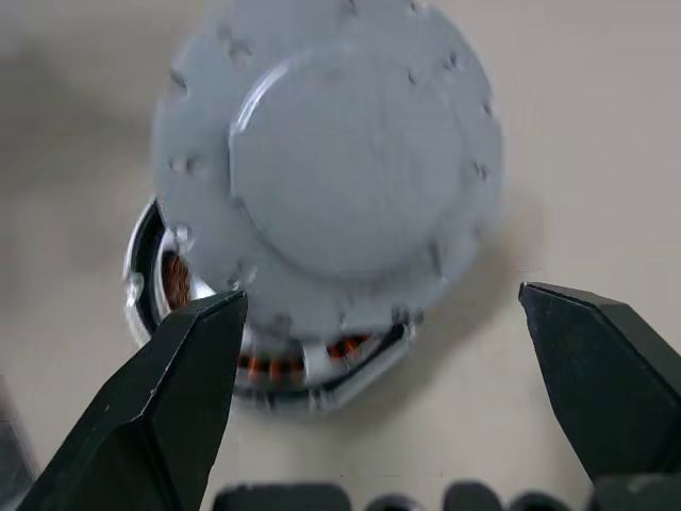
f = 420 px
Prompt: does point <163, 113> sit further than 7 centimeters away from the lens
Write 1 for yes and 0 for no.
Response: 1

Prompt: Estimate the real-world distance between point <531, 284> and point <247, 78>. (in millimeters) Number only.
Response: 83

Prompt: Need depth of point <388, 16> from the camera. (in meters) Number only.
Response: 0.10

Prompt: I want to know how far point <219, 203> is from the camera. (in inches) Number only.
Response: 4

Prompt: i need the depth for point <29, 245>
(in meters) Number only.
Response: 0.17

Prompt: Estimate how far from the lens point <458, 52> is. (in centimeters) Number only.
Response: 11

